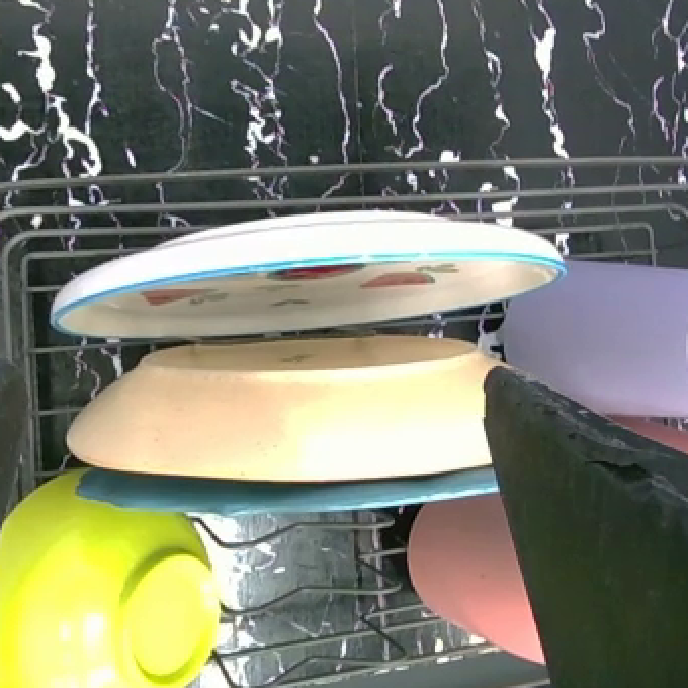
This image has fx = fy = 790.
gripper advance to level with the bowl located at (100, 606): 1.5 centimetres.
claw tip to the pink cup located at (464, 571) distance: 25.8 centimetres.
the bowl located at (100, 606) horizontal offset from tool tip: Left 6.1 centimetres.
